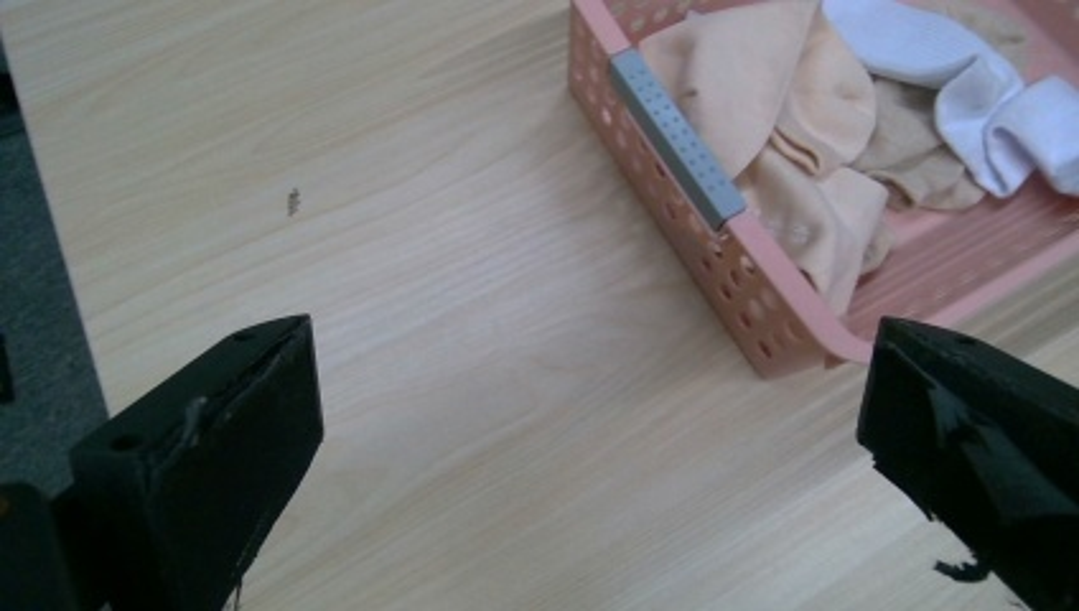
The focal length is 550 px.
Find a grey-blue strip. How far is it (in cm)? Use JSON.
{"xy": [690, 161], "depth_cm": 19.7}
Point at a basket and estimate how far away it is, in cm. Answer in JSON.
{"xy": [968, 255], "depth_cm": 27.6}
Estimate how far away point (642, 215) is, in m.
0.283
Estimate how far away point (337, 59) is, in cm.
31.2
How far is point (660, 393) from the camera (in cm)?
25.5
